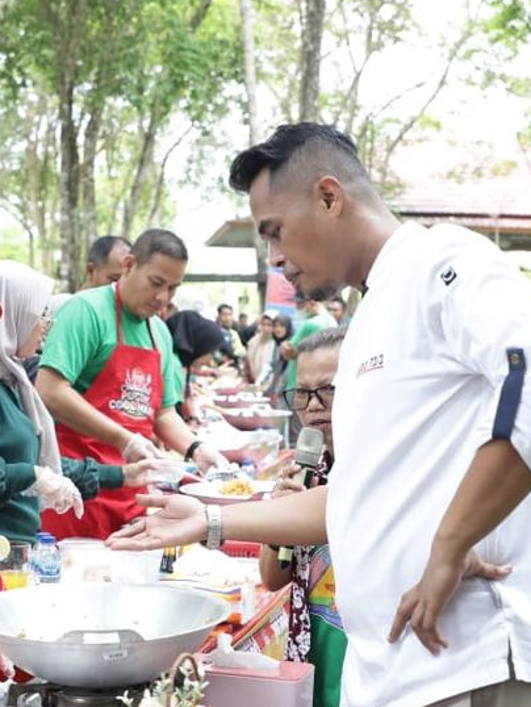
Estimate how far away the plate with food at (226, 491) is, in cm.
456.6
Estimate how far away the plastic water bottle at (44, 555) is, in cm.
315.8
